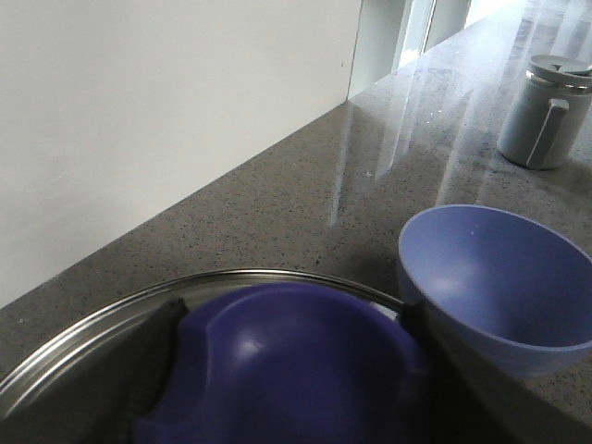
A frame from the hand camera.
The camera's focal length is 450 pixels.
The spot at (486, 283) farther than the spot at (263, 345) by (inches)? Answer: 11.4 inches
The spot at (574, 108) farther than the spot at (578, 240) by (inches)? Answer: 3.0 inches
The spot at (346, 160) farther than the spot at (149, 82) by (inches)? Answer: 7.5 inches
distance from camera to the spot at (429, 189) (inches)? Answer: 20.8 inches
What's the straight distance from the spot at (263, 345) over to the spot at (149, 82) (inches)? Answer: 12.7 inches
